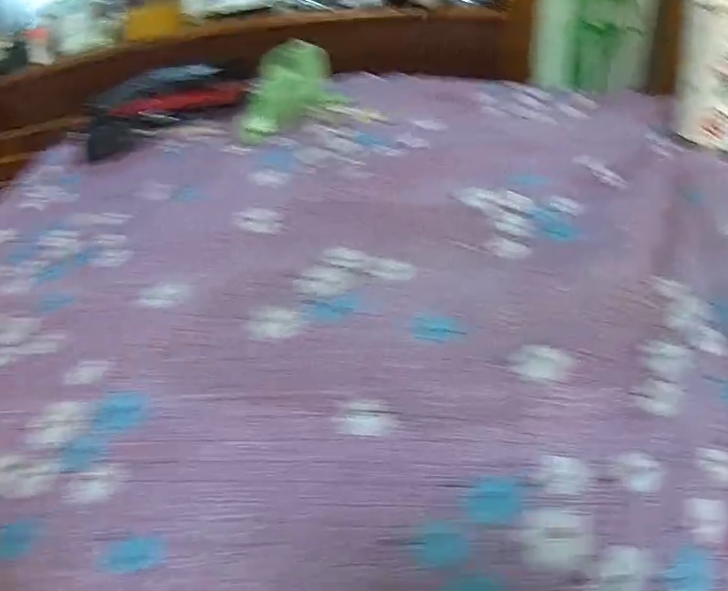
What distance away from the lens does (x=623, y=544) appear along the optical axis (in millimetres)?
170

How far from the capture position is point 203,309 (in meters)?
0.309

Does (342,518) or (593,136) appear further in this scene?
(593,136)

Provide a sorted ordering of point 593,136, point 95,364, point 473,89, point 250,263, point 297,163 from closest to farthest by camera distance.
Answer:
point 95,364
point 250,263
point 297,163
point 593,136
point 473,89

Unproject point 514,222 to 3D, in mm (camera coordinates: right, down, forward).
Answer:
(95, -50, 373)

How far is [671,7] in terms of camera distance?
29.58 inches

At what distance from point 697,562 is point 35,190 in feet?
1.977

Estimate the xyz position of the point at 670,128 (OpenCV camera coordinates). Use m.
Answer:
(0.319, -0.199, 0.564)

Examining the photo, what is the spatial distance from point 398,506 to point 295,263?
0.179 m

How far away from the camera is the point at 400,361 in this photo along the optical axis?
26.1 cm

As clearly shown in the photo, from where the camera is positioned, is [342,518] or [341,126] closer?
[342,518]

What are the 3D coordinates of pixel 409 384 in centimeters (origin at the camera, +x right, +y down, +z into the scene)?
(1.9, 3.7, 24.7)

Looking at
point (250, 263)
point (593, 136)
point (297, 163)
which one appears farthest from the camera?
point (593, 136)

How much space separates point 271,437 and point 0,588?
0.419ft

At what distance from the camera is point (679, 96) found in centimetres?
52.7

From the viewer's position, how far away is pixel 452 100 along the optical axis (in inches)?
25.06

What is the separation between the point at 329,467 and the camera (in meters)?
0.212

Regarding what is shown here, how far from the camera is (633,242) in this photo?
0.347 metres

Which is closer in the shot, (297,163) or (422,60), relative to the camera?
(297,163)

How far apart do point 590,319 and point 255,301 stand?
0.564 feet

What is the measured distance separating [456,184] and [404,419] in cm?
24.2

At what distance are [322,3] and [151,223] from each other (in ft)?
1.941

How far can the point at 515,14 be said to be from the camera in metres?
0.788
